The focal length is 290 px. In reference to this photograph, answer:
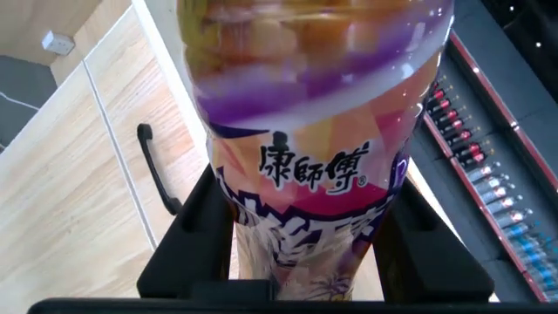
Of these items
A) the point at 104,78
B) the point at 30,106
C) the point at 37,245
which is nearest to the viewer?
the point at 104,78

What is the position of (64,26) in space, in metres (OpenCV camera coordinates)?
(-0.960, -0.576, 1.270)

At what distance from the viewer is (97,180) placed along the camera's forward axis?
0.38 m

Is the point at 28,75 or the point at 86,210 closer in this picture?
the point at 86,210

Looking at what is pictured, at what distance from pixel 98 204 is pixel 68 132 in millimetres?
119

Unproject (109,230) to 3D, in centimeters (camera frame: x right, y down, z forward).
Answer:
(-22.3, 9.9, 37.4)

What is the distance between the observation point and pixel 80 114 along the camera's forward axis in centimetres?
39.5

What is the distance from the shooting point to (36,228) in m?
0.47

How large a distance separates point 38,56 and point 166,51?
4.619 feet

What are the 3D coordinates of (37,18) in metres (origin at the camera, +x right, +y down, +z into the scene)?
(-1.013, -0.573, 1.191)

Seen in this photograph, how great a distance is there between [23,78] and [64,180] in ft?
4.16

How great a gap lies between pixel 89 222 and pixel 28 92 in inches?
50.48

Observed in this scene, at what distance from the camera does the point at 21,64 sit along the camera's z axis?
1316 millimetres

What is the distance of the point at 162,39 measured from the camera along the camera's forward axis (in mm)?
391

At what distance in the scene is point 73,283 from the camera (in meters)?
0.42

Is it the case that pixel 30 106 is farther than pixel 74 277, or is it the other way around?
pixel 30 106

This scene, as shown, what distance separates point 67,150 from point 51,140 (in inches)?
1.92

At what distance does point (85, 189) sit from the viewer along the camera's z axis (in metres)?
0.40

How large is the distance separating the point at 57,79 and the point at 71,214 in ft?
4.38

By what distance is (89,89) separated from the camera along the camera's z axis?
38.4 centimetres

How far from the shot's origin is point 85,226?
39.8 cm

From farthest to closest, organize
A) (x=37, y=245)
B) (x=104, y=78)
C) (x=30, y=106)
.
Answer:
(x=30, y=106) → (x=37, y=245) → (x=104, y=78)
